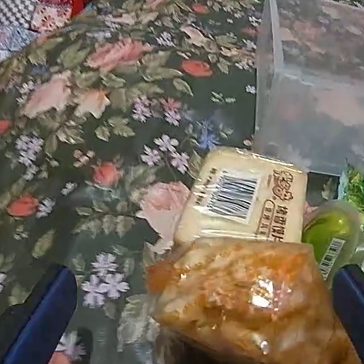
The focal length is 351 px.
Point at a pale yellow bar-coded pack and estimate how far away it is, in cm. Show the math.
Pixel: (239, 197)
Endpoints: (191, 195), (304, 203)
Apparent span = √((304 − 191)² + (203 − 195)²) = 113 px
Actual span ≈ 5.4 cm
Distance = focal length × actual span / apparent span = 351 × 5.4 / 113 = 16.8 cm
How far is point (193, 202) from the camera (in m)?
0.156
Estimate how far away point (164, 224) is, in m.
0.186
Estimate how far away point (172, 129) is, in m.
0.241
